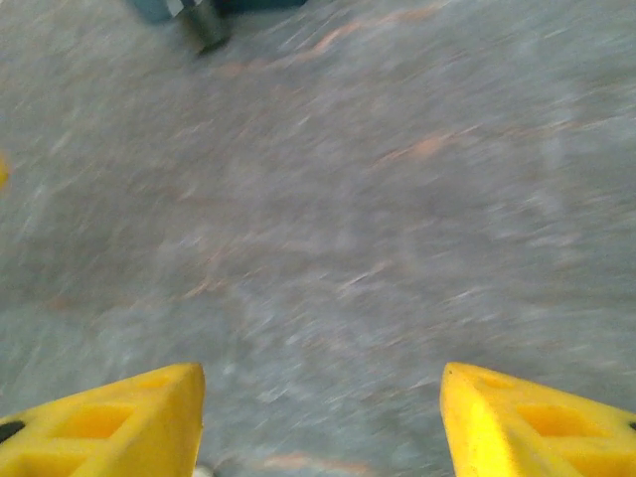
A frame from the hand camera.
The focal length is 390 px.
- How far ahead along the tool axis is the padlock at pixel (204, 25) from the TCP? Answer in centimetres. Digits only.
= 25.8
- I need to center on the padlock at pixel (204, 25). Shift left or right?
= left
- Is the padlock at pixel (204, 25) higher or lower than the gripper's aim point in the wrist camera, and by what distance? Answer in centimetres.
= up 8.8
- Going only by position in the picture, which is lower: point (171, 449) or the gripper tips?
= point (171, 449)
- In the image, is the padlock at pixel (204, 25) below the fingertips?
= no
